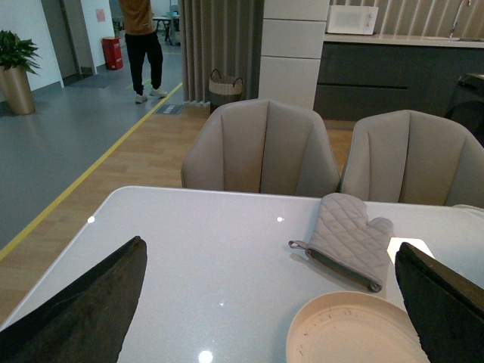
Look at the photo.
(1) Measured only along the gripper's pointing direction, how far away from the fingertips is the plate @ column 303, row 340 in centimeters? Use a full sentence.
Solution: The approach-axis offset between the TCP and the plate @ column 303, row 340 is 18.0 centimetres.
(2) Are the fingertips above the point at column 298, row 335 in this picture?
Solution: Yes.
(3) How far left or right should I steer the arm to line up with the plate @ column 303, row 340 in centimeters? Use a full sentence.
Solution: I need to move sideways to line up with the plate @ column 303, row 340, and the move is 7.9 centimetres to the right.
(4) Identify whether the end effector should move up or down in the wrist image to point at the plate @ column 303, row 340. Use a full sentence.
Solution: In the camera picture, the vertical way to aim at the plate @ column 303, row 340 is down.
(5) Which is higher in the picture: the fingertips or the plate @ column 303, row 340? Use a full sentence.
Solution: The fingertips are higher in the picture.
